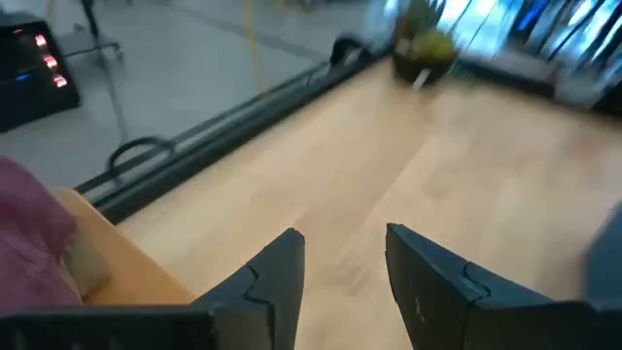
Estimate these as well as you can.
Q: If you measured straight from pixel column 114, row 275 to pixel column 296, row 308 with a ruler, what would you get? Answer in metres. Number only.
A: 0.197
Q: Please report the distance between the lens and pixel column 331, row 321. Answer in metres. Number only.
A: 0.215
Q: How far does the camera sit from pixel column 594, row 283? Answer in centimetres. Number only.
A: 23.5
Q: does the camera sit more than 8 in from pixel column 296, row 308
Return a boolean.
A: false
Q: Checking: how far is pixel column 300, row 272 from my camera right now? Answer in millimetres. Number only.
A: 89
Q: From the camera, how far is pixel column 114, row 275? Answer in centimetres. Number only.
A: 22.2
